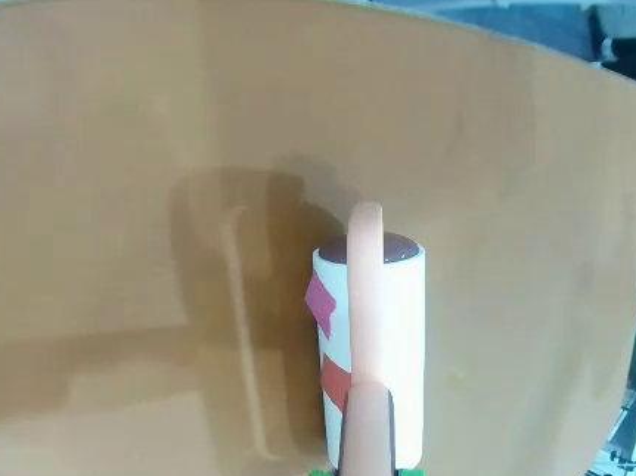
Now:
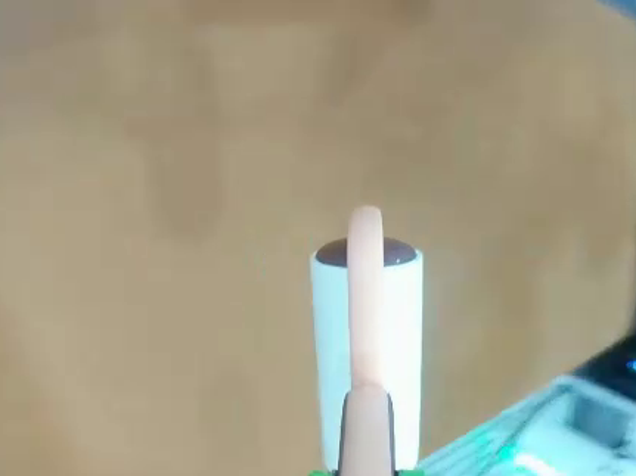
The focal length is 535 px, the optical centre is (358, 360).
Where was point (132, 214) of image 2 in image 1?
out of view
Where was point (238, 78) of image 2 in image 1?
[229, 434]
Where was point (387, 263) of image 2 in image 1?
moved
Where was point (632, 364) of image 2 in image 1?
hidden
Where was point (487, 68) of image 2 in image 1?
[535, 235]
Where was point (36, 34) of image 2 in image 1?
out of view
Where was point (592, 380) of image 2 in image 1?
hidden
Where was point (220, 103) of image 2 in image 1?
out of view
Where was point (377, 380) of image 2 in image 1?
moved
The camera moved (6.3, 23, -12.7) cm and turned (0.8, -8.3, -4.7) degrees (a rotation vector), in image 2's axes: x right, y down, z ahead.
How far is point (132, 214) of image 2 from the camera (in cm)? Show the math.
In image 1: out of view, so can't triangulate
Depth by eye ≈ 32.6 cm
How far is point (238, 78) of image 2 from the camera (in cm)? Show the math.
In image 1: (229, 434)
Lens distortion: too large to triangulate
Depth by eye ≈ 33.8 cm
